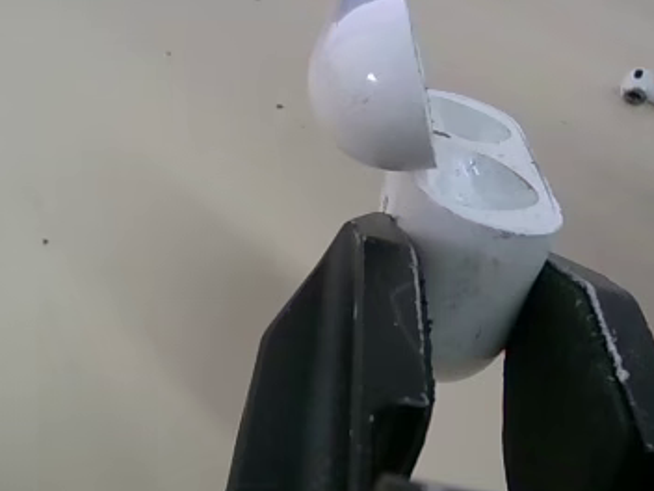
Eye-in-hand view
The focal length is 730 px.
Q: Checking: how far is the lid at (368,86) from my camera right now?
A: Depth: 7.0 cm.
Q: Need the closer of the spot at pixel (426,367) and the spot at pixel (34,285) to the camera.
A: The spot at pixel (426,367) is closer to the camera.
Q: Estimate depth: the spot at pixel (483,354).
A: 8.8 cm.
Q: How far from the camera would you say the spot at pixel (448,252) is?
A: Looks like 7.8 cm.
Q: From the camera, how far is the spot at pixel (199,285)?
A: It's roughly 17.7 cm from the lens.
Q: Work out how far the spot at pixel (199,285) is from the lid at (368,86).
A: Close to 11.5 cm.
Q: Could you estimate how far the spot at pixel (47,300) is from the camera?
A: Estimated at 17.0 cm.
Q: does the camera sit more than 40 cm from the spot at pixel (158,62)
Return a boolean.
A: false
